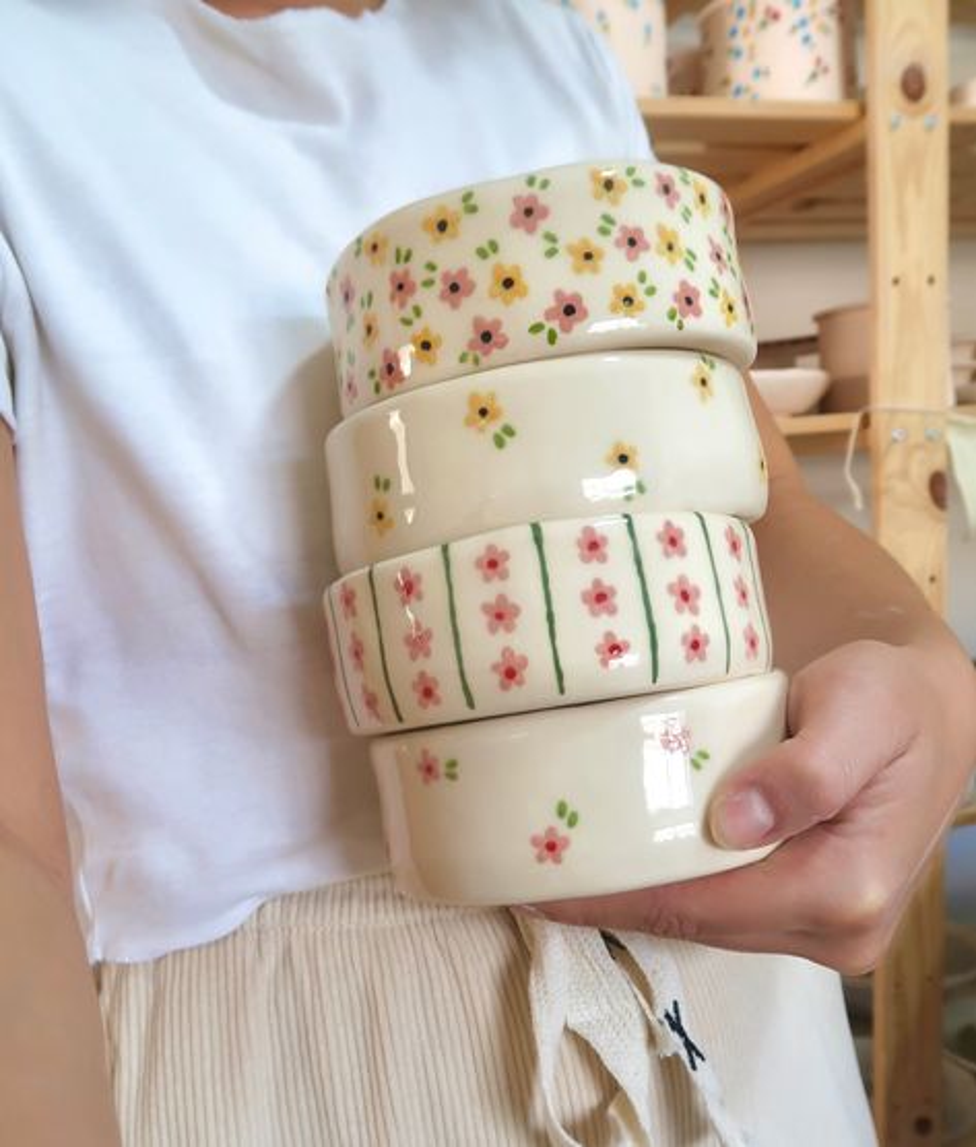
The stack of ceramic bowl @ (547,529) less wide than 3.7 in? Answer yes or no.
No

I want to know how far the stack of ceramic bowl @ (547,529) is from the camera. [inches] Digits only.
19.5

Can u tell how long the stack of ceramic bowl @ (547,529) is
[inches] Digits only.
8.7

